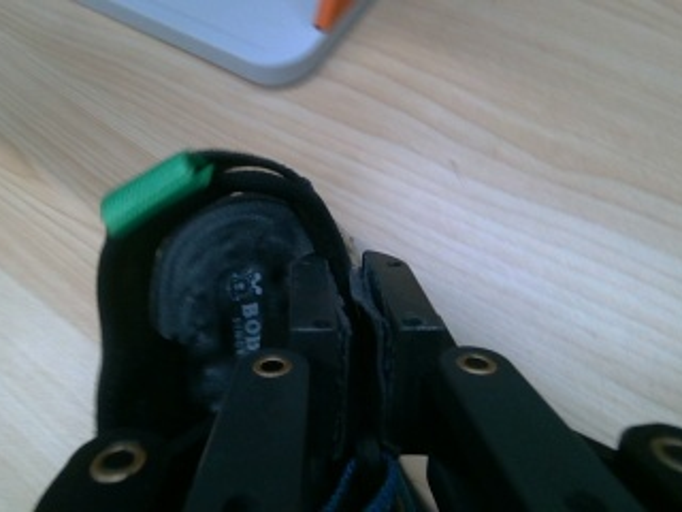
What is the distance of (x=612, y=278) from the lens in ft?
0.58

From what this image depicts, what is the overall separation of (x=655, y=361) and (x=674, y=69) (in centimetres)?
13.1

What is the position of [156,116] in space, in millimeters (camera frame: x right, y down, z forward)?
(-86, -65, 210)

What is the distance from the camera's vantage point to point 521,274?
0.18 meters

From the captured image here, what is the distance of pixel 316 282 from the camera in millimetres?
94

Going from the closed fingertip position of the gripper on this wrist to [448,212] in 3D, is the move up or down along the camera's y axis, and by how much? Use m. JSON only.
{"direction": "up", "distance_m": 0.024}

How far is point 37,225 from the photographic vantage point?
18.9 cm

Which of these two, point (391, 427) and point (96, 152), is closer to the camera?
point (391, 427)

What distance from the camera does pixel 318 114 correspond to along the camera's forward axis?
20.7cm

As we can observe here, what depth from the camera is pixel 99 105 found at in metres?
0.21

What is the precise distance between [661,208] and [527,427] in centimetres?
16.7

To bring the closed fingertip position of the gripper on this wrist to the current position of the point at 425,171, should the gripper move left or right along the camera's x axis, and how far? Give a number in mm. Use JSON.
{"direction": "right", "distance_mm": 34}

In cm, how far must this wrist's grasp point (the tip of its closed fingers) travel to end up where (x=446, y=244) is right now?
8.1

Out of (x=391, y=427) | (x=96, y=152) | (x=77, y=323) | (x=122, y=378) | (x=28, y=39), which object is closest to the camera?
(x=391, y=427)

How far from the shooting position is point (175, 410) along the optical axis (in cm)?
10.3

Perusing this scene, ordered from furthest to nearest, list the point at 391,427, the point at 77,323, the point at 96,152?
the point at 96,152 → the point at 77,323 → the point at 391,427

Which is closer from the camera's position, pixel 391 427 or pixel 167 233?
pixel 391 427

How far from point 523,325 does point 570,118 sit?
95 mm

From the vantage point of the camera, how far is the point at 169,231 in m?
0.11

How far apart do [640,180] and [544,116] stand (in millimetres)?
45

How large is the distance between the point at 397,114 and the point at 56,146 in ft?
0.52

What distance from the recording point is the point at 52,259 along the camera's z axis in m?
0.18

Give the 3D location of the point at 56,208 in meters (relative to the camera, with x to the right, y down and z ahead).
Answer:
(-0.124, -0.021, 0.192)

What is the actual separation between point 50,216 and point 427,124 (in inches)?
6.62

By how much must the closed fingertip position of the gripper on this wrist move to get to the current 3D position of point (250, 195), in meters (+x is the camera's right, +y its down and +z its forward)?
(-0.023, -0.022, 0.001)

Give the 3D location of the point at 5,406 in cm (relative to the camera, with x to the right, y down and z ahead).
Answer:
(-12.4, 5.6, 16.1)

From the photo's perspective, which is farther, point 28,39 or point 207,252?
point 28,39
